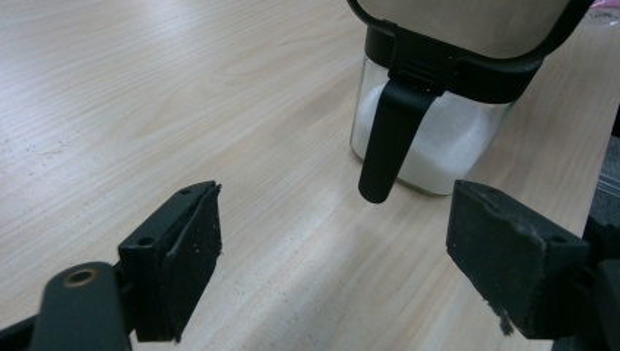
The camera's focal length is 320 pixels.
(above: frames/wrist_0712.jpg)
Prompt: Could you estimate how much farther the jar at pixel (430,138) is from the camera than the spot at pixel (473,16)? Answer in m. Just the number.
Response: 0.061

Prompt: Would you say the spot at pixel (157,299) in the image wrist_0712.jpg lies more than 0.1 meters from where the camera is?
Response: no

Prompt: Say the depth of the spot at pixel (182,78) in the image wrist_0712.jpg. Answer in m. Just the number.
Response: 0.253

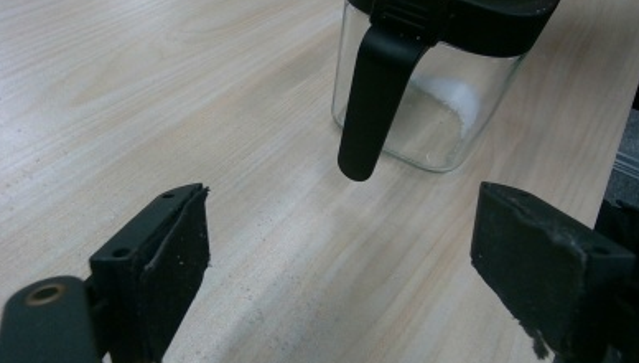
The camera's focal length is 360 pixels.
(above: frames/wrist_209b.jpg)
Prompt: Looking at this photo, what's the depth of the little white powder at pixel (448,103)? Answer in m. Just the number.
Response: 0.142

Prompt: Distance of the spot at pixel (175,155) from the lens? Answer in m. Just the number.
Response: 0.172

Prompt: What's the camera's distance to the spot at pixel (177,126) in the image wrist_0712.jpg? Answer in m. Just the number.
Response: 0.214

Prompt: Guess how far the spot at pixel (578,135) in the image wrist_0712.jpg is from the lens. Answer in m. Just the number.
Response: 0.226

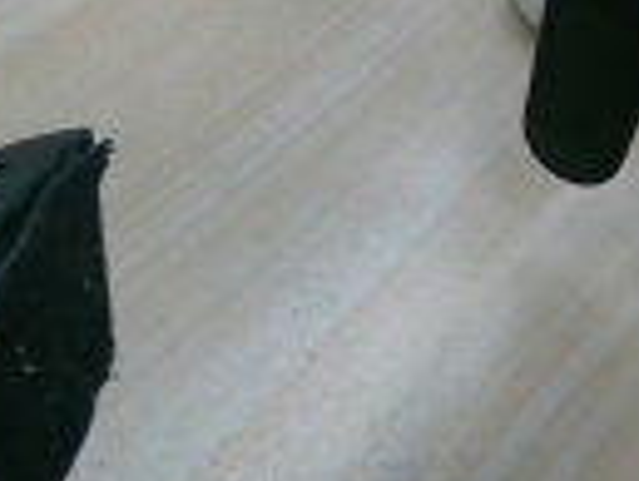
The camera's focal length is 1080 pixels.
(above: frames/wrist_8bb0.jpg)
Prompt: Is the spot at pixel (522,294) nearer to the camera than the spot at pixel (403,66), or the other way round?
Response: spot at pixel (522,294)

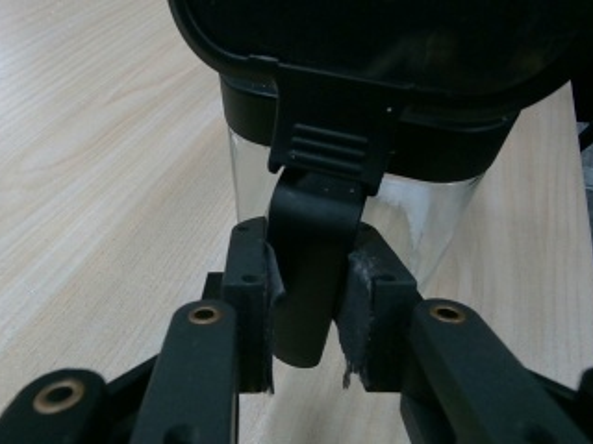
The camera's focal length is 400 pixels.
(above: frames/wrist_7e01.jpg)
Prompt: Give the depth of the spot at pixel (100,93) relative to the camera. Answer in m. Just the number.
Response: 0.245

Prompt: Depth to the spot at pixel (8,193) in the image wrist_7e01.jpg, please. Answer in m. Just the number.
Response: 0.182

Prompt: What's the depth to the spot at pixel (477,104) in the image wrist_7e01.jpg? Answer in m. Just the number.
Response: 0.065

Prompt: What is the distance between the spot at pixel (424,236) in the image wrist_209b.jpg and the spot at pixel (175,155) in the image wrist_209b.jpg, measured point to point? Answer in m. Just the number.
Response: 0.121

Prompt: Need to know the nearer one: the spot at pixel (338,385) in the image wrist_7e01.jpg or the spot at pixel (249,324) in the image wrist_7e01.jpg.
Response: spot at pixel (249,324) in the image wrist_7e01.jpg

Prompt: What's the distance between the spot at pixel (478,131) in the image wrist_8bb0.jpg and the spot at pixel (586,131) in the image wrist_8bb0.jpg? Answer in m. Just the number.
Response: 0.040

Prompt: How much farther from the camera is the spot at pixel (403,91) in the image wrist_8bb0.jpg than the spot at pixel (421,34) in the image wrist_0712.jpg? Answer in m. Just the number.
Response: 0.077

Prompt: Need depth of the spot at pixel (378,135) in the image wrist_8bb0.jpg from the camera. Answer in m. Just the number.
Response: 0.180

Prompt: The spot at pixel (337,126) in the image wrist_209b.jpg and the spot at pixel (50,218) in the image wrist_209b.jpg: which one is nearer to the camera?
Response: spot at pixel (50,218) in the image wrist_209b.jpg

